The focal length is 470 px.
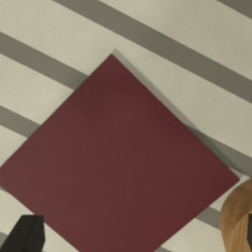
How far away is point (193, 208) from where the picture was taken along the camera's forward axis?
0.26m

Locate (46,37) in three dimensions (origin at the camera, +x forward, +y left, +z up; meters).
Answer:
(0.239, 0.040, 0.045)

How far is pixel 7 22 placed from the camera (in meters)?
0.24

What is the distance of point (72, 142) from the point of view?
0.26m

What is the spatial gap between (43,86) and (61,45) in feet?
0.08

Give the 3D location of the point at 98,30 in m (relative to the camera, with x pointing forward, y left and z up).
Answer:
(0.237, 0.014, 0.048)

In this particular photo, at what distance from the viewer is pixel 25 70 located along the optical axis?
24.6cm

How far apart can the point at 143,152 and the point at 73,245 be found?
7.2 centimetres

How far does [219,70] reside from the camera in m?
0.24

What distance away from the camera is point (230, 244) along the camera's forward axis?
0.24m

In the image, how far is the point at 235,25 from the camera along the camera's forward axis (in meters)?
0.23

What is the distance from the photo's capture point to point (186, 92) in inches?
9.65
